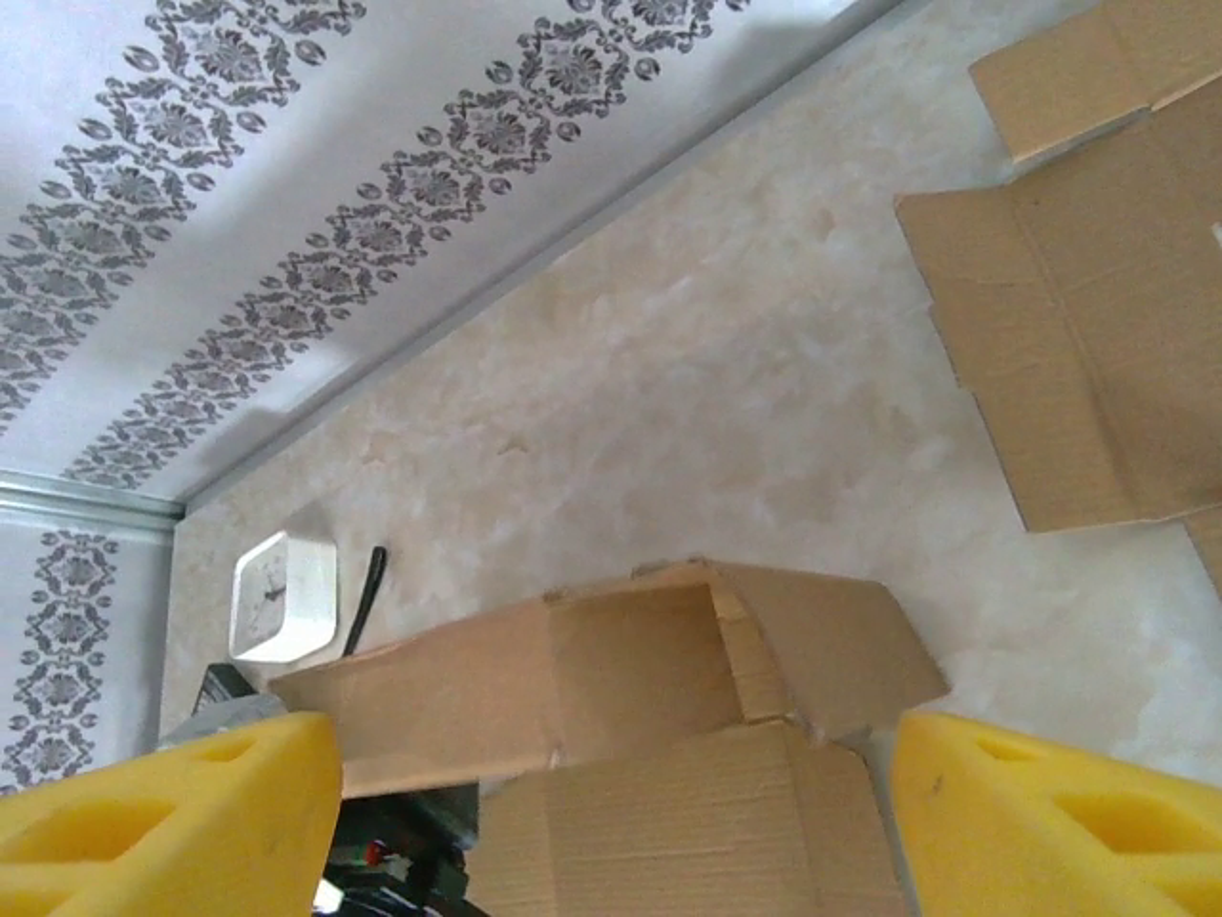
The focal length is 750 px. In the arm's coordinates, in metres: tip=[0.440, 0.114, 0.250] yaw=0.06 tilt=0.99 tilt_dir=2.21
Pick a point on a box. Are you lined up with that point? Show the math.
Box: at (1075, 276)
Spot straight below the gripper: (1041, 725)
Error right in the image: about 0.042 m
Error up in the image: about 0.164 m
Image right, in the arm's axes = (cos(yaw), sin(yaw)) = (cos(0.06), sin(0.06)) = (0.998, 0.060)
Image up, in the arm's axes = (-sin(yaw), cos(yaw)) = (-0.060, 0.998)
Move = error right * image right + error up * image up = 0.042 * (0.998, 0.060) + 0.164 * (-0.060, 0.998) = (0.032, 0.166) m
Goal = tip + move = (0.440, 0.114) + (0.032, 0.166) = (0.472, 0.280) m
Length of the move = sqrt(0.032^2 + 0.166^2) = 0.169 m
Lined up (within 0.02 m)? 0.169 >= 0.02, so no
